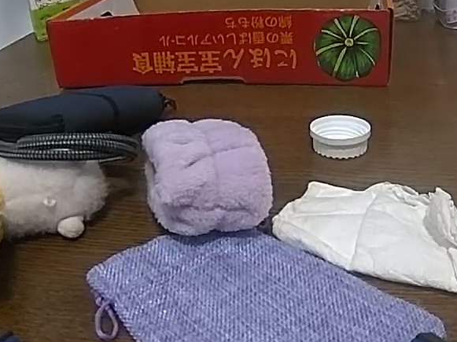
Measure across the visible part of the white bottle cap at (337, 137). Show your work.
Real size ≈ 4.0 cm
Edges: (310, 137), (370, 137)
Size in the image = 370 − 310 = 60 px
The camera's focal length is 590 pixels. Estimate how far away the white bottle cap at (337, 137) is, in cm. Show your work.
Depth = focal length × real size ÷ size in the image = 590 × 4.0 ÷ 60 = 39.3 cm
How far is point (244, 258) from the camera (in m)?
0.280
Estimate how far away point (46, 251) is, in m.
0.315
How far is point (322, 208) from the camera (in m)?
0.312
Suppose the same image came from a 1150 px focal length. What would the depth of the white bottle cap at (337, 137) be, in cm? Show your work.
Depth = focal length × real size ÷ size in the image = 1150 × 4.0 ÷ 60 = 76.7 cm
